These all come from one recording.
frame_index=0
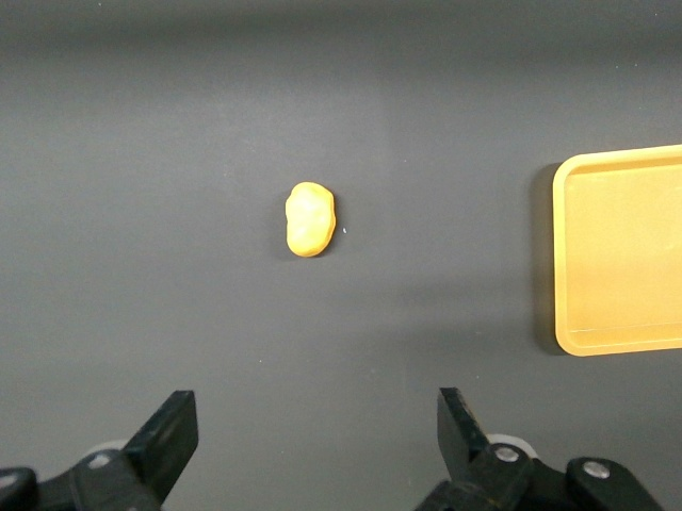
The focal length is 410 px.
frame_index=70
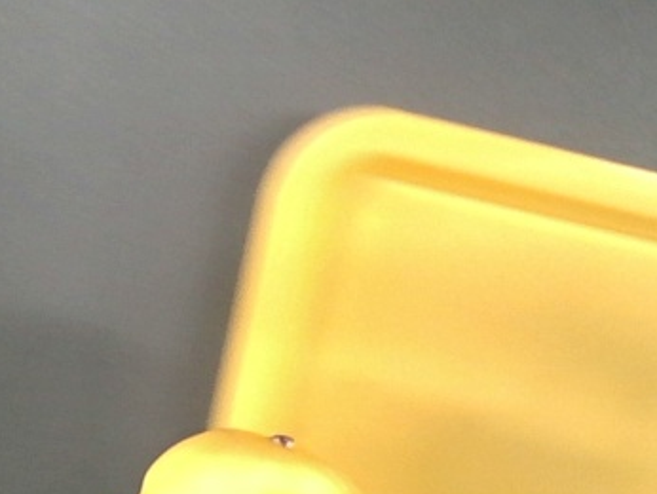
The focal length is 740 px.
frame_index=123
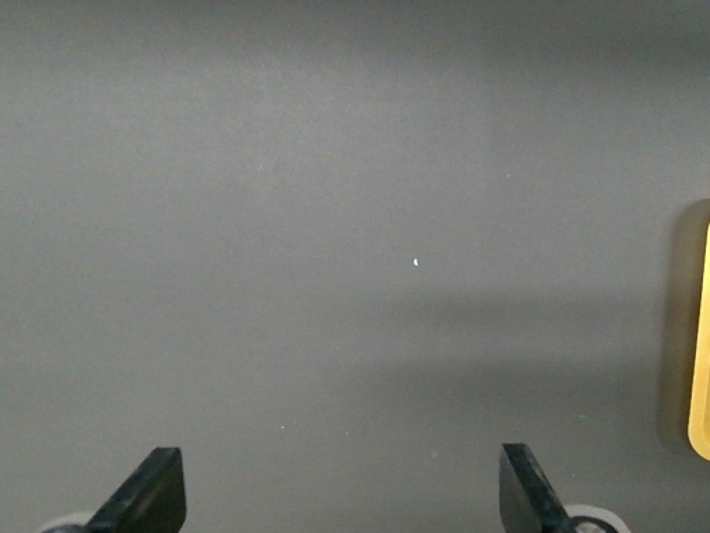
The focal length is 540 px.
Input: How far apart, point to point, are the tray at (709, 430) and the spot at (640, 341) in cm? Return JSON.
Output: {"estimate_cm": 11.7}
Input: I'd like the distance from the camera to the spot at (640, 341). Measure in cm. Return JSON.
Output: {"estimate_cm": 52.4}
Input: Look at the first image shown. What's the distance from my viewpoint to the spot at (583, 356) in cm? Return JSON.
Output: {"estimate_cm": 57.3}
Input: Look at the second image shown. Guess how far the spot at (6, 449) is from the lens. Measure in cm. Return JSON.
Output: {"estimate_cm": 29.0}
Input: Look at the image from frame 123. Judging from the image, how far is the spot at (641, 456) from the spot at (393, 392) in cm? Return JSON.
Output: {"estimate_cm": 26.7}
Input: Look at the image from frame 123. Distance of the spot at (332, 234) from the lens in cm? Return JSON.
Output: {"estimate_cm": 52.9}
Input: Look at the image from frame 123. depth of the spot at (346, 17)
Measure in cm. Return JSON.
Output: {"estimate_cm": 50.0}
